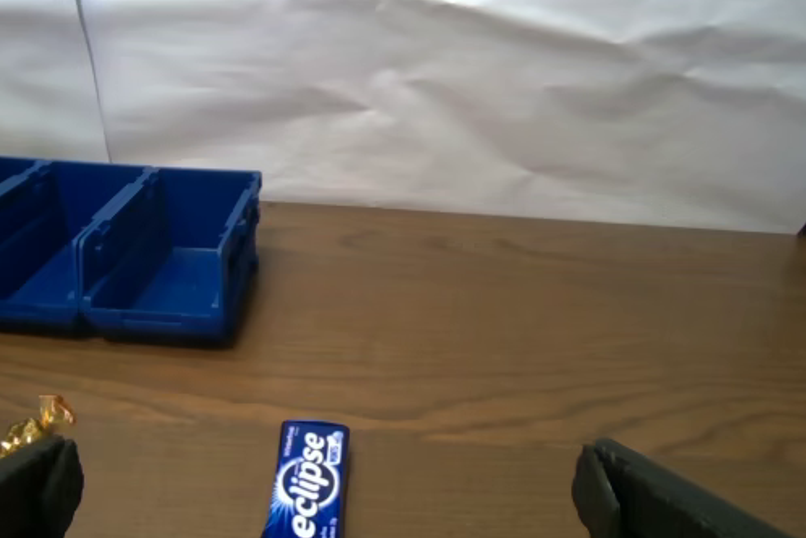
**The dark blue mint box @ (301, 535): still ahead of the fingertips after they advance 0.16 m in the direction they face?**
no

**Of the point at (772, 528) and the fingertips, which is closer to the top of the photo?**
The fingertips are nearer the top of the photo than the point at (772, 528).

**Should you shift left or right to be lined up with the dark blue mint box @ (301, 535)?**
It's left for the dark blue mint box @ (301, 535).

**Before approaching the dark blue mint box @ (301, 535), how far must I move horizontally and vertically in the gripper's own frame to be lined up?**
Aligning the claw with the dark blue mint box @ (301, 535) in the gripper's frame takes 0.016 m left and 0.146 m down.

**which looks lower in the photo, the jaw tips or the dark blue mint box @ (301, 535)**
The dark blue mint box @ (301, 535) is lower in the photo.

